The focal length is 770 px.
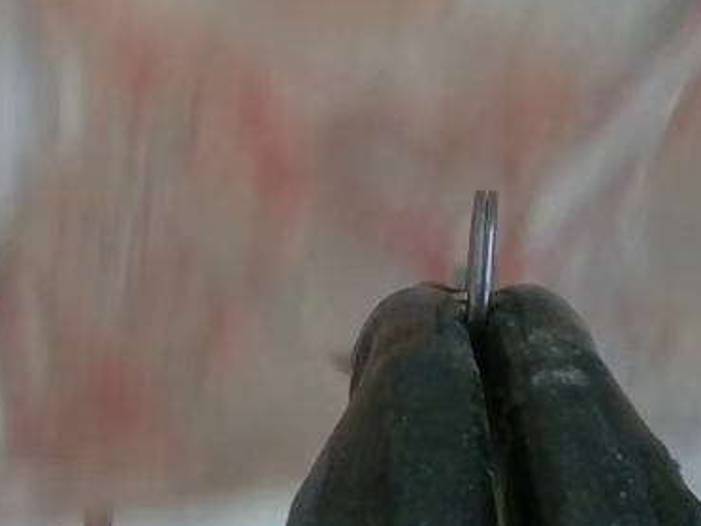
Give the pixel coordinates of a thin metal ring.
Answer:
(483, 251)

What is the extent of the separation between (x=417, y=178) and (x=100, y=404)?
230 millimetres

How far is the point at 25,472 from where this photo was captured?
48.4 centimetres

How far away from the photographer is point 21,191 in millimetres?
324

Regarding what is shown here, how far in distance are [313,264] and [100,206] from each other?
4.19 inches

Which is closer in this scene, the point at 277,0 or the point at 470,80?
the point at 277,0

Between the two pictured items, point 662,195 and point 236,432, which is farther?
point 236,432

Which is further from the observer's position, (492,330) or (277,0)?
(277,0)

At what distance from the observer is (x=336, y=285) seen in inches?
15.88

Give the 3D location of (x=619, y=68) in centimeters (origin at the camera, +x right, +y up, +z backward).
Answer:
(12.0, 8.7, -33.3)

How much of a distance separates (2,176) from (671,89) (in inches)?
11.72

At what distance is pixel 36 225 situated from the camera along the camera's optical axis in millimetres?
339

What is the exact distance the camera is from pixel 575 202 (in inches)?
15.51

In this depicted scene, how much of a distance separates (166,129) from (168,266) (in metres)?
0.083

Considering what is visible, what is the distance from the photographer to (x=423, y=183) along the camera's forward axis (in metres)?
0.361

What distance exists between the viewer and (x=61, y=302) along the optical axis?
1.240 feet

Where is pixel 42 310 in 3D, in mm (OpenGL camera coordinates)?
(-150, -23, -380)

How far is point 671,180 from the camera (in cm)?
39.6
